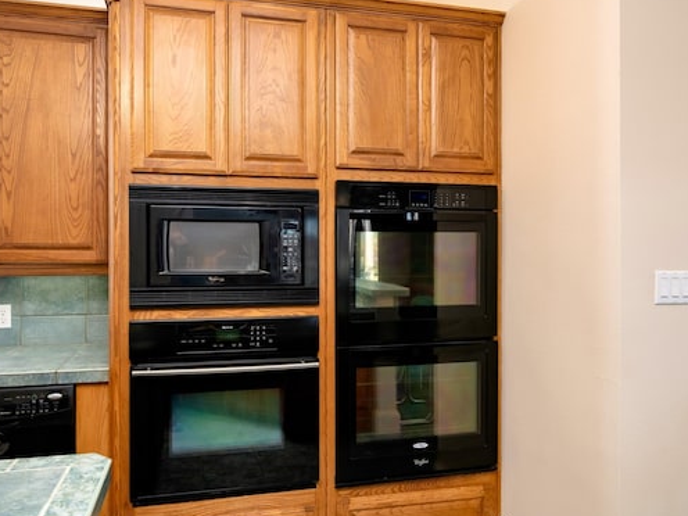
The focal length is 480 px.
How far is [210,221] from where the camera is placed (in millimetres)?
1855

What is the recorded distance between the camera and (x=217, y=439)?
6.12 feet

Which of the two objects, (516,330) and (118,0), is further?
(516,330)

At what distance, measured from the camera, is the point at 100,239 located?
2004mm

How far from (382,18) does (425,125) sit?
48 cm

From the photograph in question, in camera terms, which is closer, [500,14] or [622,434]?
[622,434]

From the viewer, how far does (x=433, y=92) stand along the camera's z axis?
2.09 m

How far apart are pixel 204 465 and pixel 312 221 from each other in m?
1.04

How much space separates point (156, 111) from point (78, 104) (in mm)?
450

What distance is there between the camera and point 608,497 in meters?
1.67

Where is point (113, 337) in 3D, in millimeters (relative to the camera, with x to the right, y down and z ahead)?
(-868, 298, 1756)

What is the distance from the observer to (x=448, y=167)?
2.11 m

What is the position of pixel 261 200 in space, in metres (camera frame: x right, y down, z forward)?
(-0.33, -0.23, 1.90)

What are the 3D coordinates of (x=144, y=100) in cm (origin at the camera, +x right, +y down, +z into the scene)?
(-76, -60, 178)

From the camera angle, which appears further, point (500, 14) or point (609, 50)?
point (500, 14)

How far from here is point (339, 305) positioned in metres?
1.98

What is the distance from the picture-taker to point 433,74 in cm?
209

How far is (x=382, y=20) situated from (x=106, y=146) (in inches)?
50.7

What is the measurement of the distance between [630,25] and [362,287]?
1.28 m

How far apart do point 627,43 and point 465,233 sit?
2.87 feet

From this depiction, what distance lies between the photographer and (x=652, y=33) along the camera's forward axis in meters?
1.63
